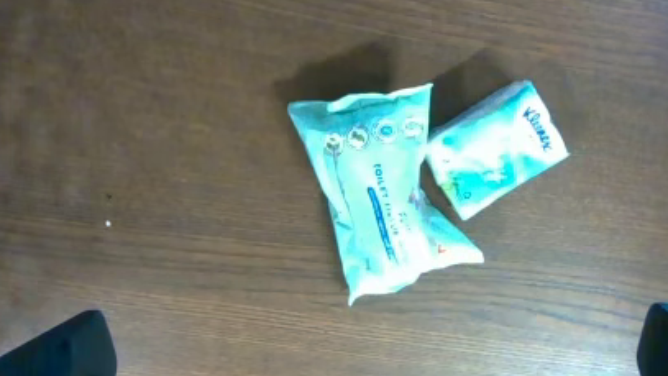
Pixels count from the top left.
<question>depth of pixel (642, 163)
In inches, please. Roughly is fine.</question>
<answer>13 in.</answer>
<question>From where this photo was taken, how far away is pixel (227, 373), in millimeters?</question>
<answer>339 mm.</answer>
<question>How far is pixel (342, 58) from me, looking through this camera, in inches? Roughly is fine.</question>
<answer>13 in.</answer>
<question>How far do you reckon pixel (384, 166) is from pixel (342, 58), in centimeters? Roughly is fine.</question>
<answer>7 cm.</answer>
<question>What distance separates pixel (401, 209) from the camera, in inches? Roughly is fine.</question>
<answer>12 in.</answer>
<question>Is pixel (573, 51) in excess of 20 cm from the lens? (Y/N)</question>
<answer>Y.</answer>
